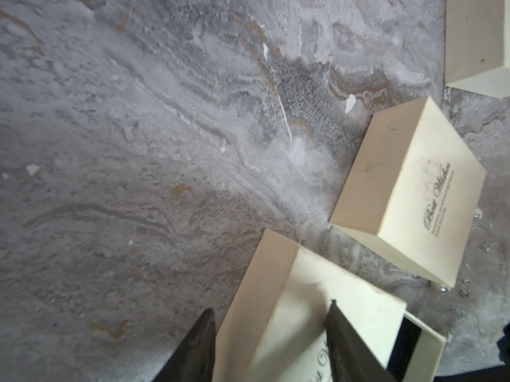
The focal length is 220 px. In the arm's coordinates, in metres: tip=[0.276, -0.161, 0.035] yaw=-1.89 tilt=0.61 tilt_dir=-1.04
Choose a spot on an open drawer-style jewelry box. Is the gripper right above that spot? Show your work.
Open drawer-style jewelry box: pixel (305, 329)
Going straight down, the gripper lands at: (270, 315)
Offset right in the picture ≈ 0.010 m
Offset up in the picture ≈ -0.001 m
Picture right, in the arm's axes = (cos(yaw), sin(yaw)) = (cos(-1.89), sin(-1.89)) = (-0.314, -0.949)
Picture up, in the arm's axes = (-sin(yaw), cos(yaw)) = (0.949, -0.314)
Move = offset right × picture right + offset up × picture up = 0.010 × (-0.314, -0.949) + (-0.001) × (0.949, -0.314) = (-0.004, -0.009) m
Goal = tip + move = (0.276, -0.161) + (-0.004, -0.009) = (0.272, -0.170) m
Length of the move = √((-0.004)² + (-0.009)²) = 0.010 m
Lined up (within 0.02 m)? 0.010 < 0.02, so yes
